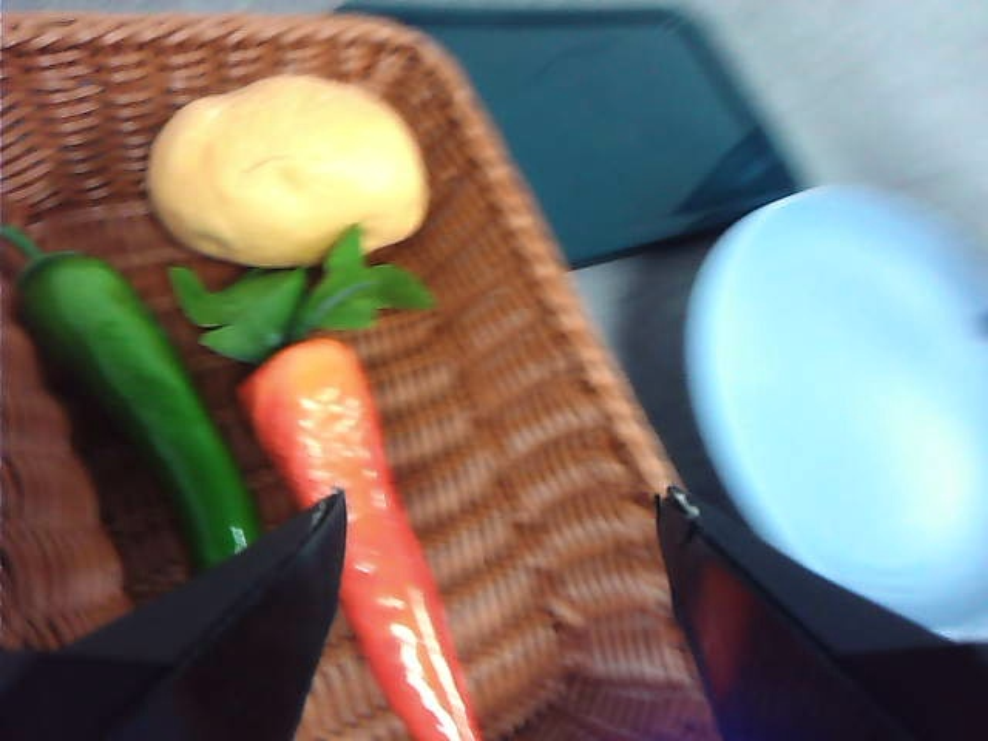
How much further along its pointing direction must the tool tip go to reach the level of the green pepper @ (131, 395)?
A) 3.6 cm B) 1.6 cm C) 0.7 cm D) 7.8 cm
D
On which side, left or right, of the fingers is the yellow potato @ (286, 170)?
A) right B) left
B
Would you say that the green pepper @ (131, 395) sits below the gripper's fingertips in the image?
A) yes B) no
B
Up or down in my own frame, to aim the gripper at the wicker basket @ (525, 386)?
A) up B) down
B
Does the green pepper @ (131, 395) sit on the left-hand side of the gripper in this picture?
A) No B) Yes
B
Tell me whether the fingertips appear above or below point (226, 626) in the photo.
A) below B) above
B
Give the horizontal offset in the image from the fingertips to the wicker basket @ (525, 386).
Right by 0.8 cm.
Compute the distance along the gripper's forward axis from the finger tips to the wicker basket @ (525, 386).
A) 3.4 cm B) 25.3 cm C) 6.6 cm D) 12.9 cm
D
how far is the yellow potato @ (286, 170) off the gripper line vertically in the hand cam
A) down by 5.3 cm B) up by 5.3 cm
B
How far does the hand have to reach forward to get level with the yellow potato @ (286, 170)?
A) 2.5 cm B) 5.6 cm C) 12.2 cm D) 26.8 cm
C
